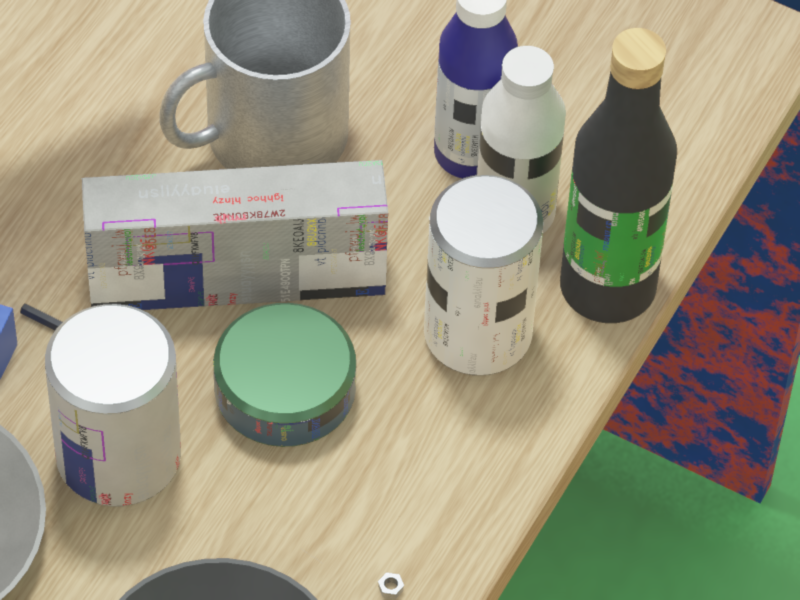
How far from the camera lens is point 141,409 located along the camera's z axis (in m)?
1.90

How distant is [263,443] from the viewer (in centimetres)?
200.3

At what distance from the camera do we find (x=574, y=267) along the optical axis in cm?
203.4

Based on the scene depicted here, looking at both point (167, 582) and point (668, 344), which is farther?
point (668, 344)

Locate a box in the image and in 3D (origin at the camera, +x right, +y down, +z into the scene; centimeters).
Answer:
(236, 235), at (-9.7, -3.8, 200.3)

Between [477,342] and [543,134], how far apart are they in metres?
0.13

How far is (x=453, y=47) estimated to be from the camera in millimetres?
2030

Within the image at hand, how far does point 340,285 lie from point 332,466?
0.397 feet

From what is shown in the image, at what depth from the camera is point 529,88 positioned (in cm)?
198.4

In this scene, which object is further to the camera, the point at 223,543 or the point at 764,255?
the point at 764,255

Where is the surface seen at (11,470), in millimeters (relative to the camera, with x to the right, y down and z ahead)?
(-227, 100, 1974)

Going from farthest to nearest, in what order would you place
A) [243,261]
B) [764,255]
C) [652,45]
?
[764,255], [243,261], [652,45]

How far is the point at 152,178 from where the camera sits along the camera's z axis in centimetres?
200.8

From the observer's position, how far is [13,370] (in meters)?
2.03

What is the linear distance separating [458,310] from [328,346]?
3.28 inches

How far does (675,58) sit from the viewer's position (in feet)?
7.15

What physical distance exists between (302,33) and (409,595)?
0.38 meters

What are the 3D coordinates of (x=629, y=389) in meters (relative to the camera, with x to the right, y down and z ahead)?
(0.183, 0.071, 2.697)
